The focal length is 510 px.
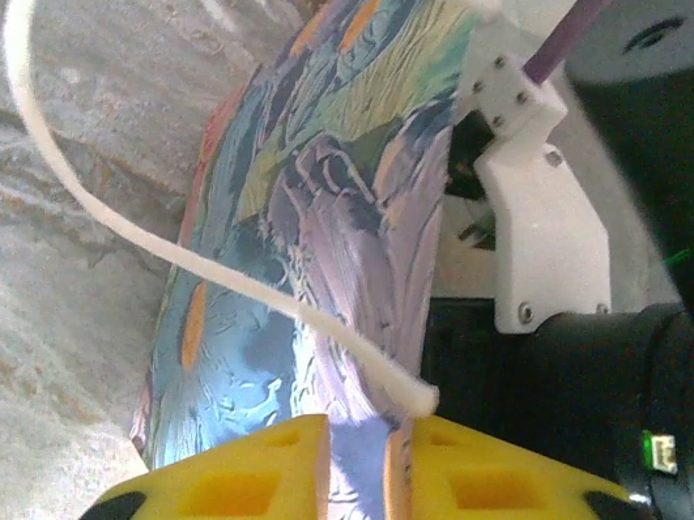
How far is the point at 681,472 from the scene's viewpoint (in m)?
0.10

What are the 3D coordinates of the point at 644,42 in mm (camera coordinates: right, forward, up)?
(35, 59, 26)

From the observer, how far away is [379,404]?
0.09 metres

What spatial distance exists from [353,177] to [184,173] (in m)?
0.25

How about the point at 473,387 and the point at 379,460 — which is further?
the point at 473,387

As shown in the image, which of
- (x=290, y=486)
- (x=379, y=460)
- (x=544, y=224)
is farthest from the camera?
(x=544, y=224)

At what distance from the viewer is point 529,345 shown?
13.3cm

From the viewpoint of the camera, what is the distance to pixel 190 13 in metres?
0.35

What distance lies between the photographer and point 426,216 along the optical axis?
9.3 cm

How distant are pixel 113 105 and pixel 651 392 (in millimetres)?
325

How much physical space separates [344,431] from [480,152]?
0.09 m

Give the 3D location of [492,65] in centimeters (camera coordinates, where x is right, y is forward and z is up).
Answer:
(4.2, 14.8, 5.7)

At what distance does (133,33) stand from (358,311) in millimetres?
312

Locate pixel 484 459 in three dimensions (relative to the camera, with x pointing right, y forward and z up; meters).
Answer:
(0.019, 0.072, -0.028)

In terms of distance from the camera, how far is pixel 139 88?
1.081 feet

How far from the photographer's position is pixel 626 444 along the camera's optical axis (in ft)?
0.35

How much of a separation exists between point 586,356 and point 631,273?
551mm

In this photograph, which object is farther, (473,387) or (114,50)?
(114,50)

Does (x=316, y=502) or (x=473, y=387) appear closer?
(x=316, y=502)

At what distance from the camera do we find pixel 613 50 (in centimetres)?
6.3

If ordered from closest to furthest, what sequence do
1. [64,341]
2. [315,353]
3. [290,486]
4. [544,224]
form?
[290,486] < [315,353] < [544,224] < [64,341]

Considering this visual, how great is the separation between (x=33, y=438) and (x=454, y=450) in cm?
28.1

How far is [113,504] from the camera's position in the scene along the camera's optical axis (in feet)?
0.20
